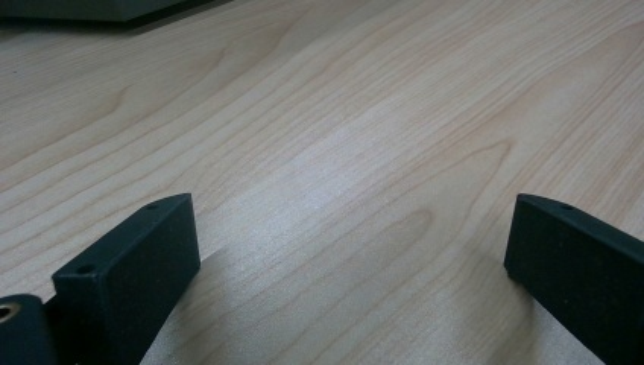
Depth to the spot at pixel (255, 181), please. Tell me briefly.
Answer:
The distance from the camera to the spot at pixel (255, 181) is 90 millimetres.
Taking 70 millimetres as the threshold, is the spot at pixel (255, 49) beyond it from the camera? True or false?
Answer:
true
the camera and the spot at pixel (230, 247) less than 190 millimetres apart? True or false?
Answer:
true
